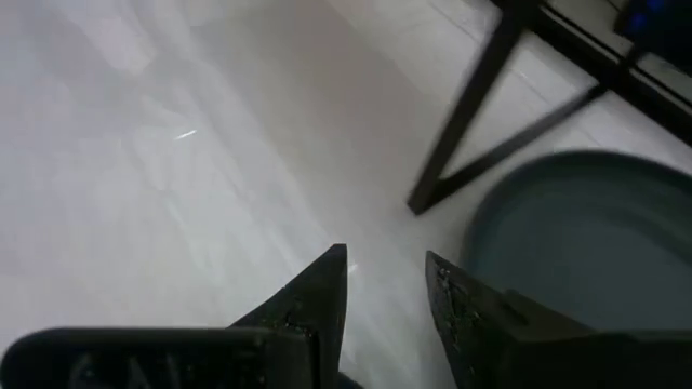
> What distance is the spot at pixel x=471, y=188 from the camera at? I need it in cm. No need to be exact.
approx. 21 centimetres
> What's the camera's distance to the spot at pixel x=497, y=91? I need it in cm. No need to be exact.
approx. 27 centimetres
> is the camera less than 40 centimetres away from the spot at pixel x=25, y=179
True or false?
true
> The spot at pixel x=376, y=313 or the spot at pixel x=233, y=185: which one is farther away from the camera?
the spot at pixel x=233, y=185
> Does the spot at pixel x=112, y=109 fall at a range of less than 30 centimetres from the camera? True or false?
true
> Compute the depth of the spot at pixel x=562, y=165 in camera coordinates. I need it in cm. No need to be exact.
approx. 21 centimetres
